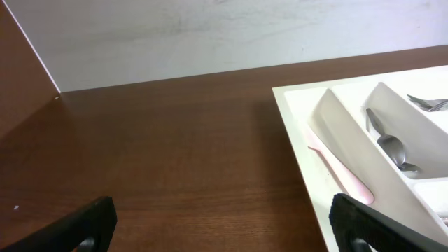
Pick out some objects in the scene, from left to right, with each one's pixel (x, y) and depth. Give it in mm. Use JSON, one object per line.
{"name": "white cutlery tray", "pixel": [334, 110], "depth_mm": 354}
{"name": "pink plastic spatula", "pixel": [356, 189], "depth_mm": 269}
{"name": "metal spoon", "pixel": [391, 145], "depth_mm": 291}
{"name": "metal spoon", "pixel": [407, 166], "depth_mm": 283}
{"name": "metal fork", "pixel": [433, 105], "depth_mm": 364}

